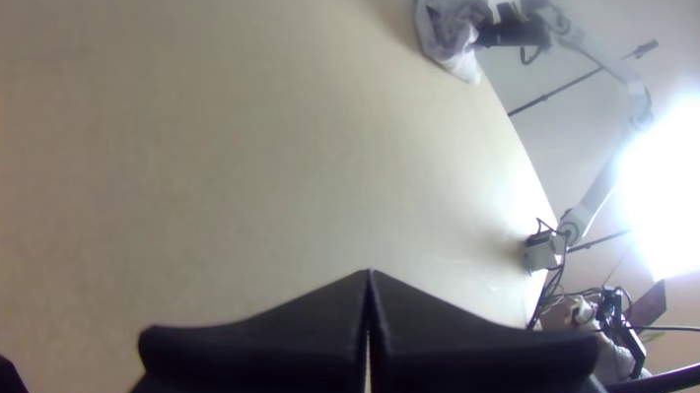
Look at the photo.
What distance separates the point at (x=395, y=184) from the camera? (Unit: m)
0.423 m, roughly.
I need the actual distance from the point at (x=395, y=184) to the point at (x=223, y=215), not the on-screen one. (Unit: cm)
Roughly 22.6 cm in a straight line.
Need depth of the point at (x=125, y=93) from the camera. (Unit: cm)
Close to 23.7 cm.
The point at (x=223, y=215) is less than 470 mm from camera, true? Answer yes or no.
Yes
